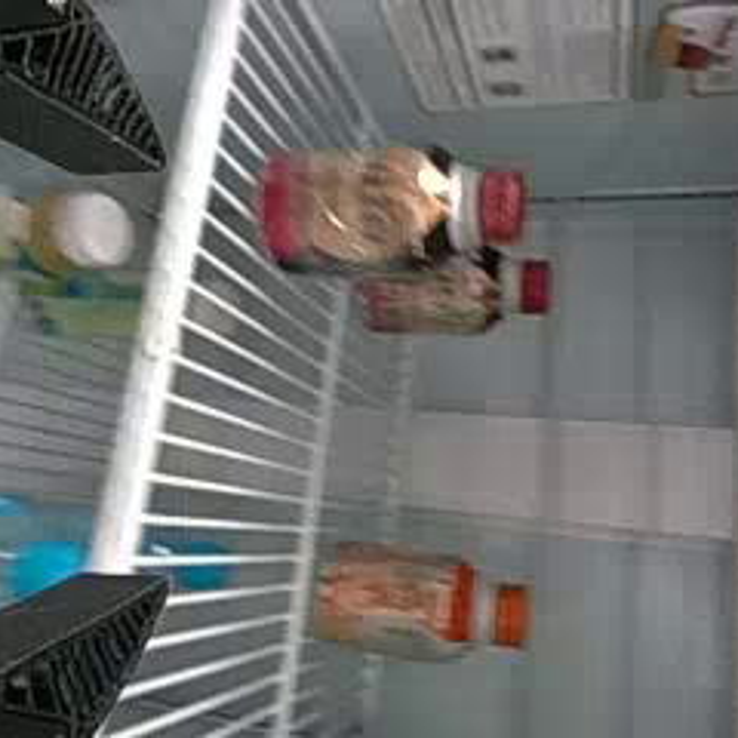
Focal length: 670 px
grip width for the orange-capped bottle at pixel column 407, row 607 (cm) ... 6.3
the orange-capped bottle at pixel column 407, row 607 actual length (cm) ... 12.7
